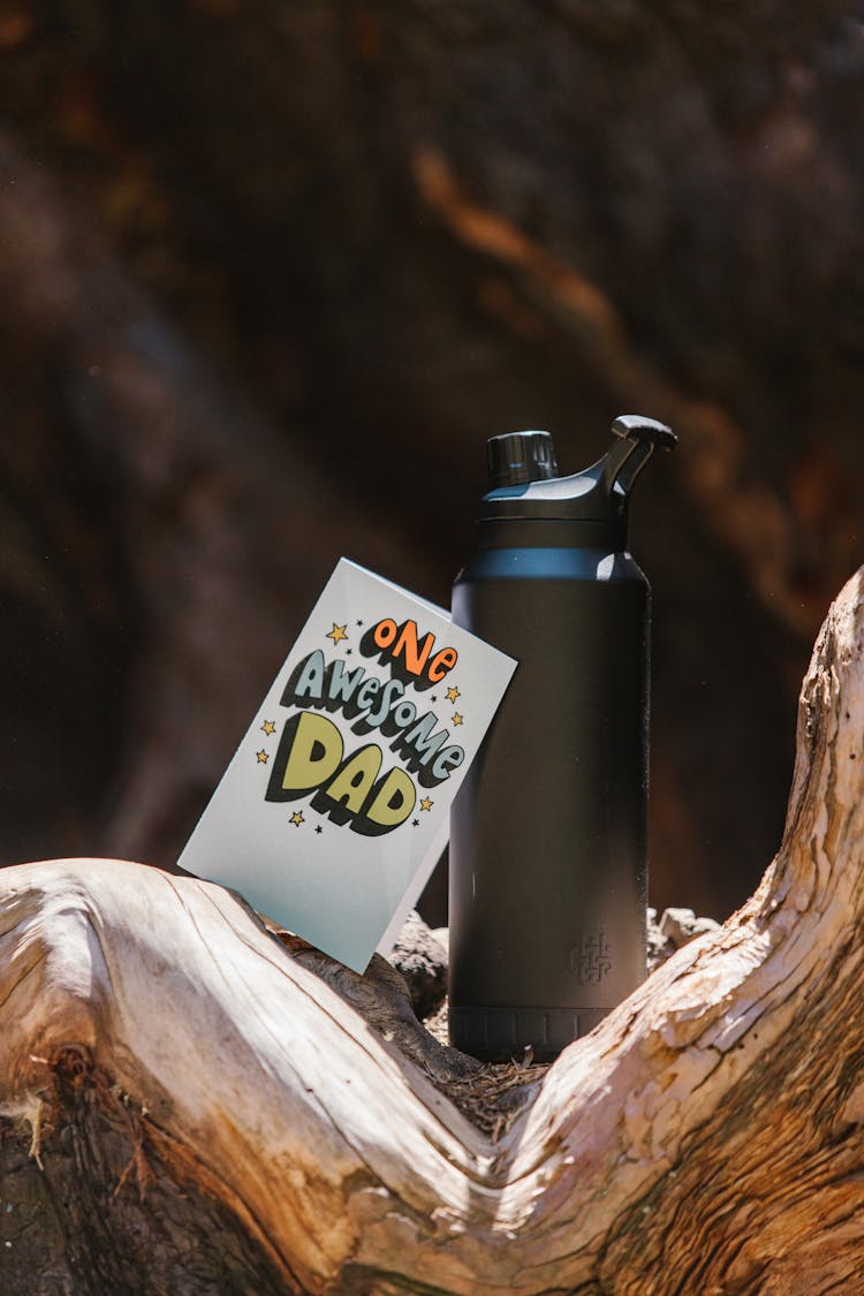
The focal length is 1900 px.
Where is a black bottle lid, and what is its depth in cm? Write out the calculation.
Pixel: (576, 490)
Endpoints: (483, 498), (675, 444)
Size in pixels = √((675 − 483)² + (498 − 444)²) = 199 px
Real size ≈ 9.7 cm
Distance = focal length × real size / size in pixels = 1900 × 9.7 / 199 = 92.6 cm
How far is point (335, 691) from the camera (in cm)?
91.6
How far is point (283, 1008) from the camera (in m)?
0.815
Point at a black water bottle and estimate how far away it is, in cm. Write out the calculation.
Pixel: (553, 752)
Endpoints: (538, 1058), (615, 421)
Size in pixels = √((615 − 538)² + (1058 − 421)²) = 642 px
Real size ≈ 30.7 cm
Distance = focal length × real size / size in pixels = 1900 × 30.7 / 642 = 90.9 cm
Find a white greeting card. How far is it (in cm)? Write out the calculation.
Pixel: (350, 768)
Endpoints: (288, 929), (424, 601)
Size in pixels = √((424 − 288)² + (929 − 601)²) = 355 px
Real size ≈ 16.9 cm
Distance = focal length × real size / size in pixels = 1900 × 16.9 / 355 = 90.5 cm
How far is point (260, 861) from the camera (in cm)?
90.5
